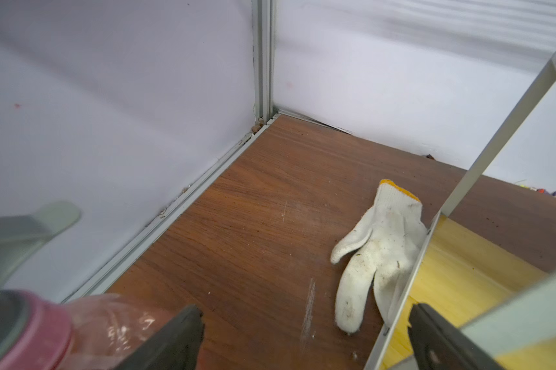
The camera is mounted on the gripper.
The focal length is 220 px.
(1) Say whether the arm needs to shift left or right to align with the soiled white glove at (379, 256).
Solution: right
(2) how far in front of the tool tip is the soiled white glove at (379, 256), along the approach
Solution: 12.4 centimetres or so.
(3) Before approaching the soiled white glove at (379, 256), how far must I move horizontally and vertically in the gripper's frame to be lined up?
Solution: You'd move 8.5 centimetres right and 8.1 centimetres down.
